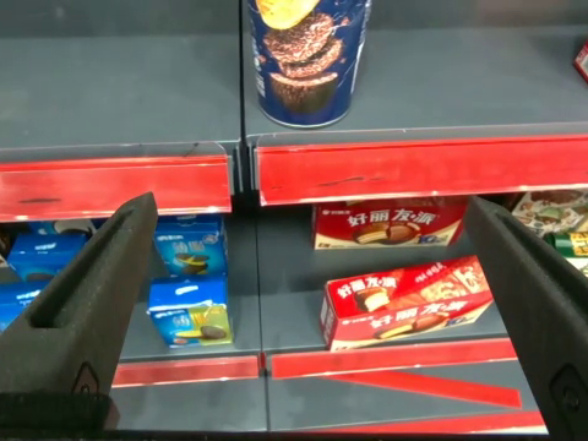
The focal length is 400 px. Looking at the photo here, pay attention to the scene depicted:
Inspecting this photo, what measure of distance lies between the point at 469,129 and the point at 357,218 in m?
0.361

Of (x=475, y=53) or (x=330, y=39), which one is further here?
(x=475, y=53)

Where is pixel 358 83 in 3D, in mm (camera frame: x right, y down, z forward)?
(47, -101, 295)

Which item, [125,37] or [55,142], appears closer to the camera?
[55,142]

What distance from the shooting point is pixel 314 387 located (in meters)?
0.742

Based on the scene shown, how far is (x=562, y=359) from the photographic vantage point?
8.1 centimetres

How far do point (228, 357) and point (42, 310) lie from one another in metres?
0.541

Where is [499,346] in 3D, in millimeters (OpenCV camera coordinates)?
(308, 188, 606)

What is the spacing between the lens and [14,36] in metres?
0.334

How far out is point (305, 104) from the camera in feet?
0.820

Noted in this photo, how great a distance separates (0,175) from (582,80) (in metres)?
0.417

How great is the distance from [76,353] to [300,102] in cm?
20.7

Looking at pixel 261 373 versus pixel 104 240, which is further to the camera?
pixel 261 373

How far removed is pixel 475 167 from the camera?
274mm

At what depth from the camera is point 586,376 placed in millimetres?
74

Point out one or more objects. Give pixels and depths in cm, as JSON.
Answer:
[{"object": "blue can", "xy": [305, 55], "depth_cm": 22.5}]

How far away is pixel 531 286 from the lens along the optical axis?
3.65 inches

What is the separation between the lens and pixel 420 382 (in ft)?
2.462
